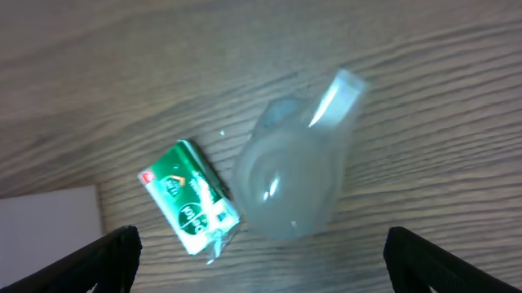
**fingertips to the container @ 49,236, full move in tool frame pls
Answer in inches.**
left 8.5 / down 5.0 / forward 5.2

